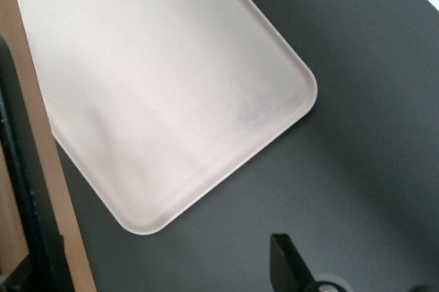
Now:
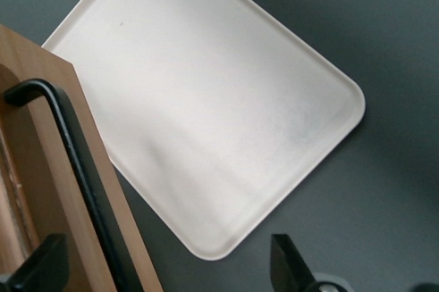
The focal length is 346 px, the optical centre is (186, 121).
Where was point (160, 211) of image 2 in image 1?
[91, 179]
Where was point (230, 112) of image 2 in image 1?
[182, 82]
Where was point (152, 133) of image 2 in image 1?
[92, 92]
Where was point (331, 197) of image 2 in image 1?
[270, 182]
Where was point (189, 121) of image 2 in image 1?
[137, 86]
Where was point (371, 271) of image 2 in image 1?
hidden
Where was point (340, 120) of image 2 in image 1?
[290, 107]
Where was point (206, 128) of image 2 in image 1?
[153, 95]
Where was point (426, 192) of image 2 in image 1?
[355, 185]
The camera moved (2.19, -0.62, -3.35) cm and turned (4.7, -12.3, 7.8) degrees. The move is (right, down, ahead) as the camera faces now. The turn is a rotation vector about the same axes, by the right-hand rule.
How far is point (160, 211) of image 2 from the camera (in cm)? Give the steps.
In image 1: (91, 179)
Lens distortion: small
With the camera's turn undone = (91, 179) rotated by (-4.7, 12.3, -7.8) degrees = (177, 214)
Parallax in x = 177 - 160 = 17 px
Pixels from centre = 177 - 186 = -9 px
Depth = (focal length * move right - pixels from centre * move ahead) / parallax = (346 * 2.19 - (-9) * (-3.35)) / 17 = (757.74 - 30.15) / 17 = 727.59 / 17 = 42.8 cm
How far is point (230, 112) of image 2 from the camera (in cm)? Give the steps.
In image 1: (182, 82)
Lens distortion: small
With the camera's turn undone = (182, 82) rotated by (-4.7, 12.3, -7.8) degrees = (253, 106)
Parallax in x = 253 - 230 = 23 px
Pixels from centre = 253 - 186 = 67 px
Depth = (focal length * move right - pixels from centre * move ahead) / parallax = (346 * 2.19 - 67 * (-3.35)) / 23 = (757.74 - (-224.45)) / 23 = 982.19 / 23 = 42.7 cm
